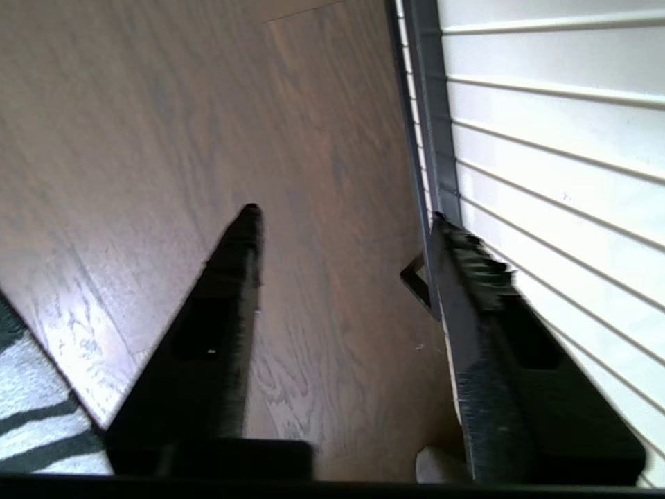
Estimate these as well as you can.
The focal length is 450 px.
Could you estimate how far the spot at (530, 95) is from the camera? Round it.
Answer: ~22 cm.
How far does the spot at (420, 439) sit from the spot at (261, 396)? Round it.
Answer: ~30 cm.
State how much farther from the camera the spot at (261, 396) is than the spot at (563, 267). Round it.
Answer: ~36 cm.
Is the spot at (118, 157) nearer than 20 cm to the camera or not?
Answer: No.
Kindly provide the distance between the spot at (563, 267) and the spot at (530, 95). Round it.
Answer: ~9 cm.
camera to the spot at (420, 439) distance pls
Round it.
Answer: ~74 cm.
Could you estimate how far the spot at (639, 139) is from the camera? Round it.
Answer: ~18 cm.
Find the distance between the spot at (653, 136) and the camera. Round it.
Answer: ~17 cm.
